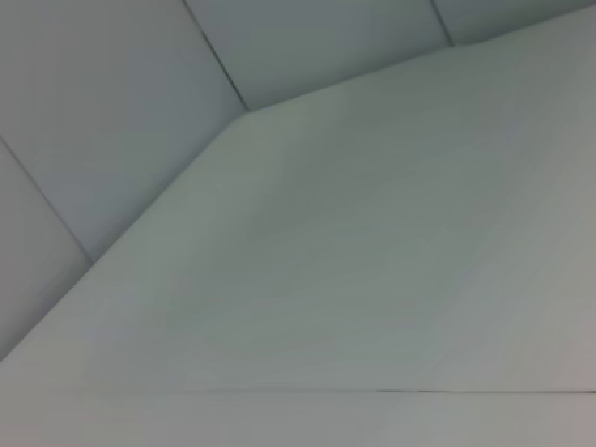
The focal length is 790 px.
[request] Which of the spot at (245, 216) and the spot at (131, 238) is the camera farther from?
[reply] spot at (131, 238)
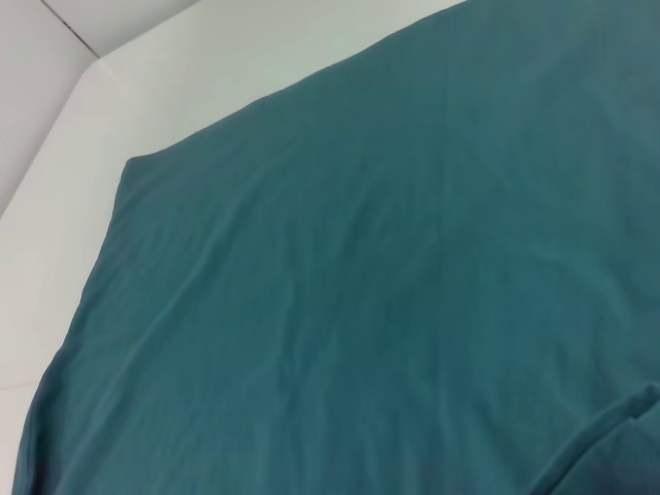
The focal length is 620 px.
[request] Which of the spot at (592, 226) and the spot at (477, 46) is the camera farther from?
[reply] spot at (477, 46)
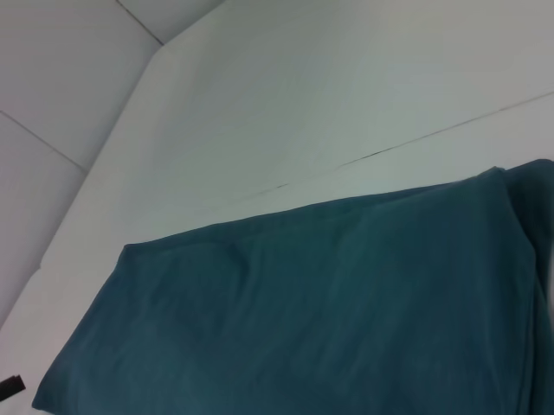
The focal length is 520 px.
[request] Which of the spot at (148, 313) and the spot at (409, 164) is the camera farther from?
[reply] spot at (148, 313)
